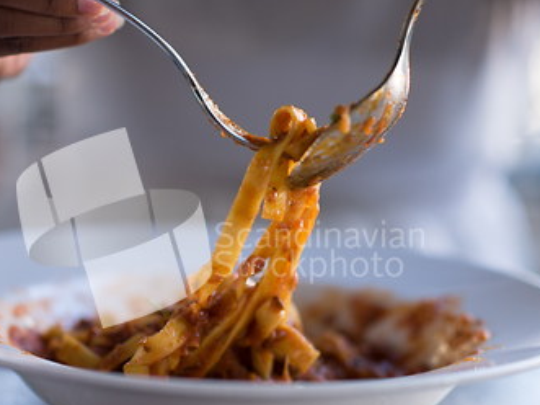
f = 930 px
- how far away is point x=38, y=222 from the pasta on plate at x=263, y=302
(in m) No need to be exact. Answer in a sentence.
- In the real scene, the pasta on plate at x=263, y=302 and point x=38, y=222 are separated by 0.18 metres, point to point.
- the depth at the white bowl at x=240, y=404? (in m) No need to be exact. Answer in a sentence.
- The white bowl at x=240, y=404 appears at a camera distance of 0.31 metres.
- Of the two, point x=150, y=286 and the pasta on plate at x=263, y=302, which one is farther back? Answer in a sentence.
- Depth comparison of point x=150, y=286 and the pasta on plate at x=263, y=302: the farther is point x=150, y=286.
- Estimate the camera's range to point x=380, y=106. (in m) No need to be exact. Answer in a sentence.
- Point x=380, y=106 is at a depth of 0.35 metres.
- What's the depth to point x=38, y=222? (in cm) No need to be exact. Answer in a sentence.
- From where the picture was taken, point x=38, y=222 is about 52 centimetres away.
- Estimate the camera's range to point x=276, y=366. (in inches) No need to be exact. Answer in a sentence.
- Along the camera's viewing axis, point x=276, y=366 is 16 inches out.
